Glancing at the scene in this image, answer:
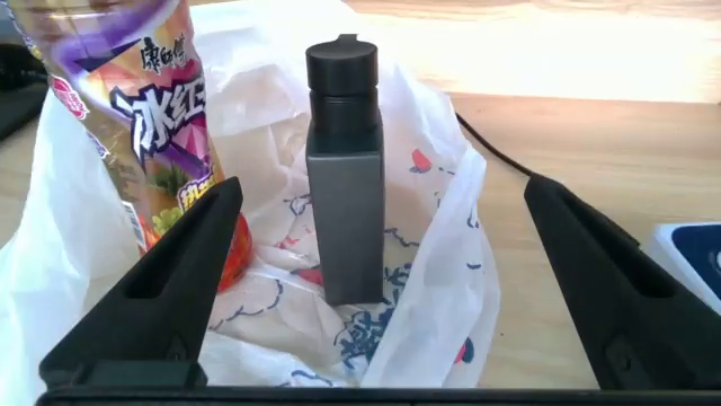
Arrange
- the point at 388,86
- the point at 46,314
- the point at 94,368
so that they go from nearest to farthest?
the point at 94,368
the point at 46,314
the point at 388,86

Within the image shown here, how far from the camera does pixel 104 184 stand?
0.627ft

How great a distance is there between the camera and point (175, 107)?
15.7cm

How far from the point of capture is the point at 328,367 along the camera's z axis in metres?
0.18

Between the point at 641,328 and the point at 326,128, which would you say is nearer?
the point at 641,328

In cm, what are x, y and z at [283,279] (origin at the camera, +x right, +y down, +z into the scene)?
(-4.7, 4.7, 22.9)

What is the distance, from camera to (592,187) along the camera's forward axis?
0.30 meters

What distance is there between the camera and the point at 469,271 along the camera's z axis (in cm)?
16.7

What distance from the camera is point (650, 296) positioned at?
0.08m

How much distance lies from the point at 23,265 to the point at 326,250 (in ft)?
0.46

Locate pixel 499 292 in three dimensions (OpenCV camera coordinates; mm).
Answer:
(83, 52, 214)

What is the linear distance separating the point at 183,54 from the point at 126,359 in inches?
5.24

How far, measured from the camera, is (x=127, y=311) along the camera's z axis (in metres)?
0.07

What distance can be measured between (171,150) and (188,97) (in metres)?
0.03

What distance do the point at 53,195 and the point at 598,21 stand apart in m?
0.48

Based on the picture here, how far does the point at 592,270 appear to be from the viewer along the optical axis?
0.293ft

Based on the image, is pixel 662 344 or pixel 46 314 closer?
pixel 662 344

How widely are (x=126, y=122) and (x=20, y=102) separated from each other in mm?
453

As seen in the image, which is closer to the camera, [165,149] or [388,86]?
[165,149]

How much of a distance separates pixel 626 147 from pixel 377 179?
1.007ft

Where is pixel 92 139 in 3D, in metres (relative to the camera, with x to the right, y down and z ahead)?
(-0.115, -0.028, 0.158)

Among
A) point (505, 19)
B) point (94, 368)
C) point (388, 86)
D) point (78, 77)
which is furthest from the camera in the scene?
point (505, 19)

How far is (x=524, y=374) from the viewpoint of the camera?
17.9 cm
